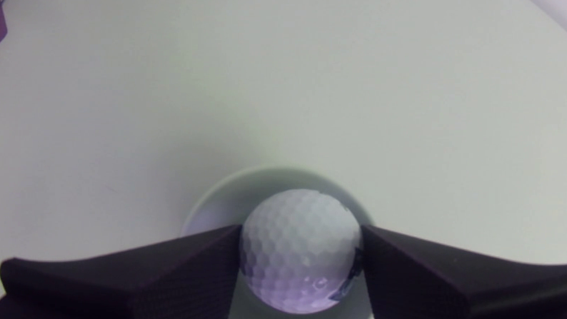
the spot at (x=141, y=76) depth value ... 0.273 m
which nearer the spot at (x=267, y=248) or the spot at (x=171, y=42) ... the spot at (x=267, y=248)
pixel of the golf ball ... (x=298, y=250)
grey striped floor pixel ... not in frame
